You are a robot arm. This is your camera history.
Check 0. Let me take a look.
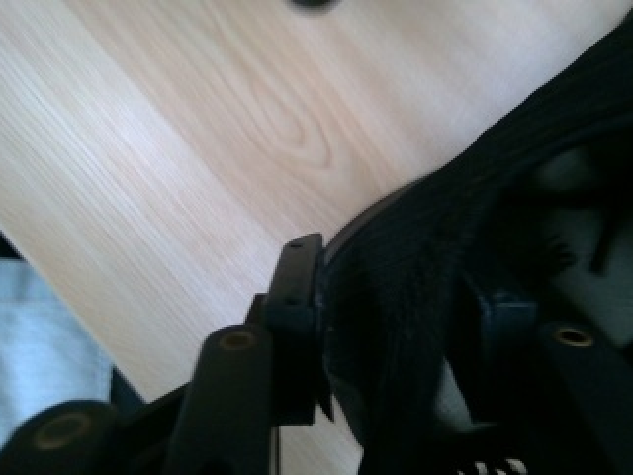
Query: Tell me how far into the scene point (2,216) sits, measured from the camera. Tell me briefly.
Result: Approximately 18.5 cm.
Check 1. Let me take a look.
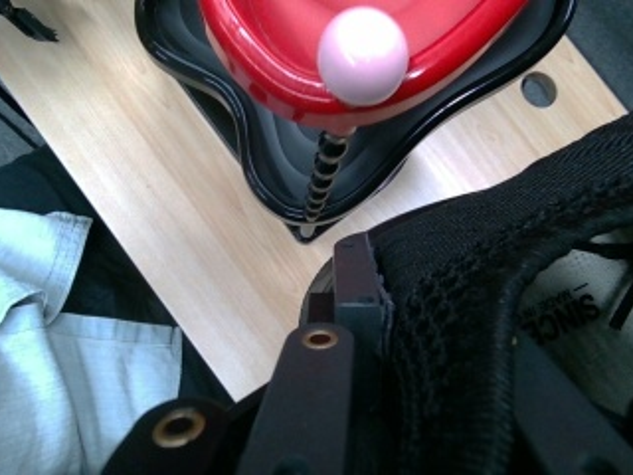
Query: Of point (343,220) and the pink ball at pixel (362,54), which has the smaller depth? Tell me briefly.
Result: The pink ball at pixel (362,54) is nearer.
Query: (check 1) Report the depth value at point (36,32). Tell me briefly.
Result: Around 44.2 cm.
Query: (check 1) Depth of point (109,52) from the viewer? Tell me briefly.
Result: I'd say 49.9 cm.
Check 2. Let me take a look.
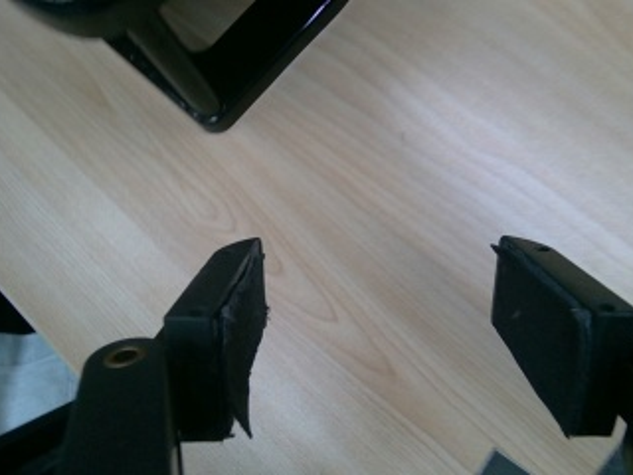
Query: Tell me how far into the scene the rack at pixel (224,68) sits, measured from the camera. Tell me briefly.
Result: 25.5 cm from the camera.
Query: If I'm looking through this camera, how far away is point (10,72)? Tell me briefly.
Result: 29.2 cm, roughly.
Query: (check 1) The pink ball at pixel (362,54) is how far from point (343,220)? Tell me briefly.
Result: It's about 34.8 cm.
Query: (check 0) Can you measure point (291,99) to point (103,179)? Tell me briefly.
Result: Somewhere around 8.3 cm.
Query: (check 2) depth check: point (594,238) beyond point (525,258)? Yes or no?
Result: Yes.
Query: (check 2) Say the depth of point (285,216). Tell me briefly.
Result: I'd say 24.3 cm.
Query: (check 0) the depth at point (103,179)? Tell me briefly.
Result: Roughly 18.0 cm.
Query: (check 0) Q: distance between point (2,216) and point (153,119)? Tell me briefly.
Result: approx 7.5 cm
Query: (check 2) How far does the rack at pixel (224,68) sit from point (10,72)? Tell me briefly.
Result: 15.0 cm or so.
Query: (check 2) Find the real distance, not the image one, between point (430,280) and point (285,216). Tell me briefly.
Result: Best guess: 8.6 cm.
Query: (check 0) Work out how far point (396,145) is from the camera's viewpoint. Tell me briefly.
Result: I'd estimate 16.5 cm.
